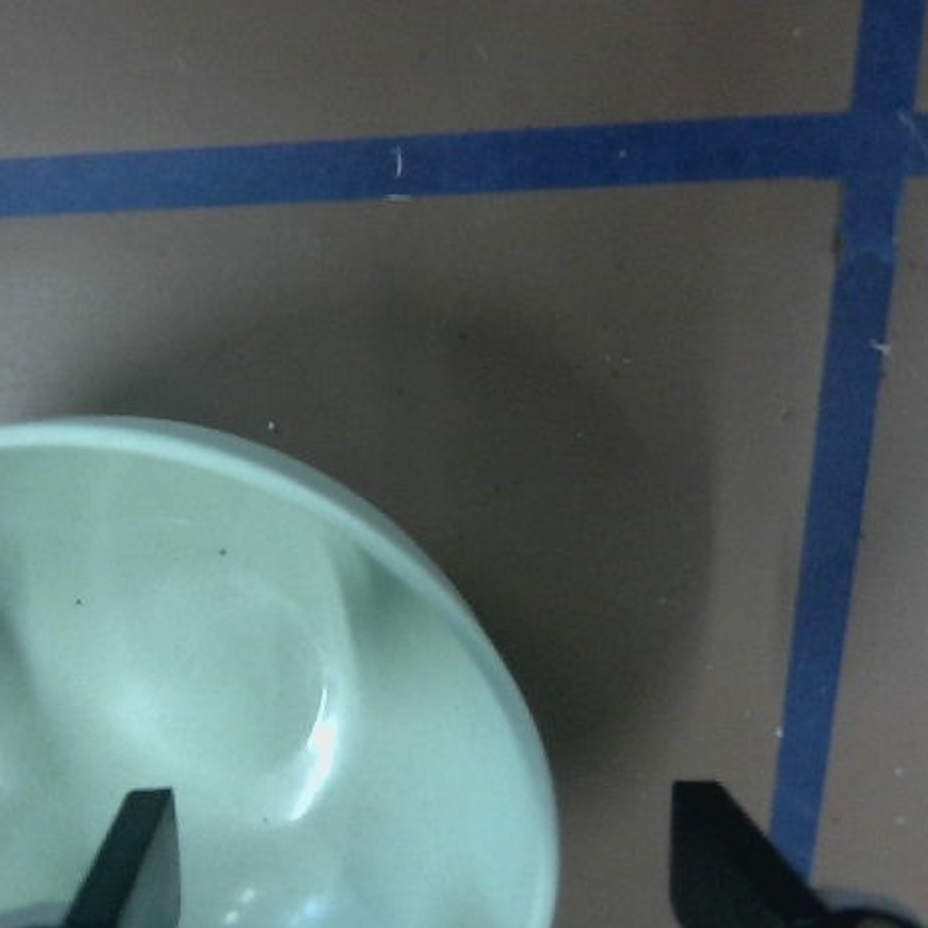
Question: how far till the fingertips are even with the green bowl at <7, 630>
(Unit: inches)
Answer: 1.2 inches

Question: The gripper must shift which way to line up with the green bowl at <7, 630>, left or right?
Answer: Left

